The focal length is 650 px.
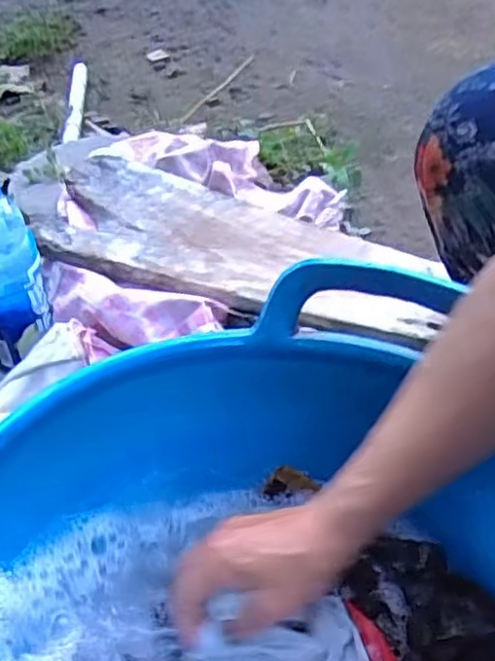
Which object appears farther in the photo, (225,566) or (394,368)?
(394,368)

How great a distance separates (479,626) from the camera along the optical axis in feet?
1.29

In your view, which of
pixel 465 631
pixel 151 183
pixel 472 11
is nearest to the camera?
pixel 465 631

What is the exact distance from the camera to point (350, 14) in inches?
56.89

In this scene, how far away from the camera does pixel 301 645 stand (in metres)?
0.36

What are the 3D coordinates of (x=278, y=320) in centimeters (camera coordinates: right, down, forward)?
(1.7, -0.2, 41.0)

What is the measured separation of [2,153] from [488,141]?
763 millimetres

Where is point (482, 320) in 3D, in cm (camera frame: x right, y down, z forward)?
(10.4, 0.0, 31.5)

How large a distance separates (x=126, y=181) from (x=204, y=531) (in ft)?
1.33

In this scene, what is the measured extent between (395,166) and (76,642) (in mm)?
859

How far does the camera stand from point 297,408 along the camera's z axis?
43.9 cm

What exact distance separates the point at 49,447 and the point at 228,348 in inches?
5.05

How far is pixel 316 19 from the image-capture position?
4.650 ft

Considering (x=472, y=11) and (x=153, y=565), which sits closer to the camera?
(x=153, y=565)

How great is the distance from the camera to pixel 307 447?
45.1 cm

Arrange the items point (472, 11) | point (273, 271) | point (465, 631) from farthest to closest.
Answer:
point (472, 11) > point (273, 271) > point (465, 631)

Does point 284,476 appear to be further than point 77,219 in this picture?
No

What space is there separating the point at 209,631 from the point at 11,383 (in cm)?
27.2

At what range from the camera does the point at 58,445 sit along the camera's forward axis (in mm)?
386

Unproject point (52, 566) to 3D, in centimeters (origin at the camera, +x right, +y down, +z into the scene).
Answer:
(-12.6, 15.2, 38.5)

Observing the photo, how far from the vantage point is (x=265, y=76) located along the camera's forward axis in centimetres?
126.3

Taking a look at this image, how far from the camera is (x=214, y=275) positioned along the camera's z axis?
60.2 cm

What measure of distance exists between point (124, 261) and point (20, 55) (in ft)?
2.77
